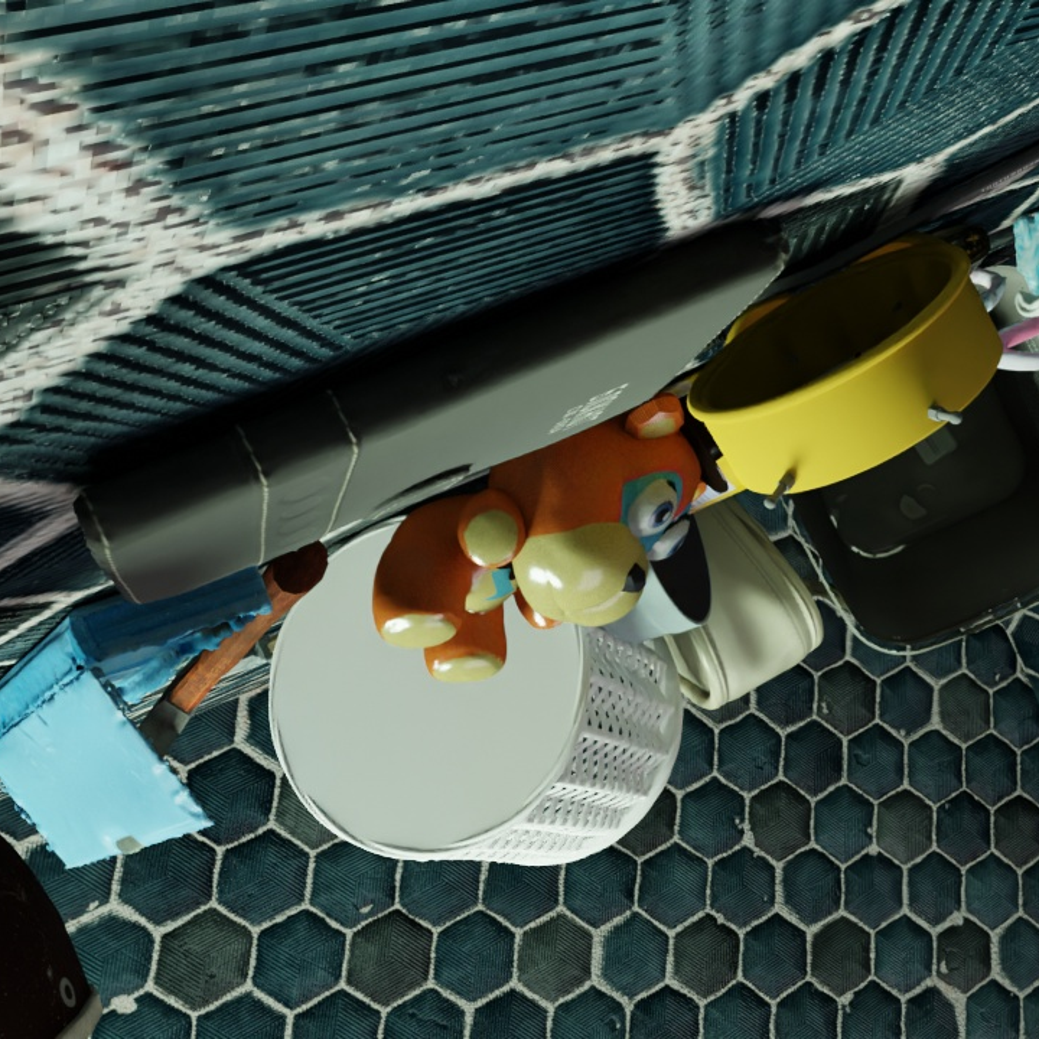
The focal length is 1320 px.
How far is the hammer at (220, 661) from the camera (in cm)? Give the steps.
Edge pixels: (320, 542), (145, 740)
True span across the view ≈ 14.8 cm
Apparent span = √((320 − 145)² + (740 − 542)²) = 264 px
Distance = focal length × true span / apparent span = 1320 × 14.8 / 264 = 74.0 cm
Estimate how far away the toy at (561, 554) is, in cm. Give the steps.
Edge pixels: (375, 627), (705, 482)
True span across the view ≈ 15.8 cm
Apparent span = √((705 − 375)² + (627 − 482)²) = 360 px
Distance = focal length × true span / apparent span = 1320 × 15.8 / 360 = 57.9 cm
